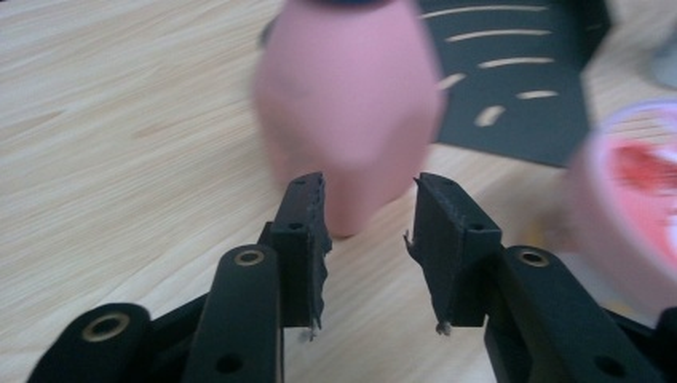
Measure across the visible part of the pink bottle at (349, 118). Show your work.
True size ≈ 7.8 cm
Edges: (259, 118), (438, 118)
Size in the image = 438 − 259 = 179 px
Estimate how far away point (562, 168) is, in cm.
21.1
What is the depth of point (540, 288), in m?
0.062
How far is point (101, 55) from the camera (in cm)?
27.9
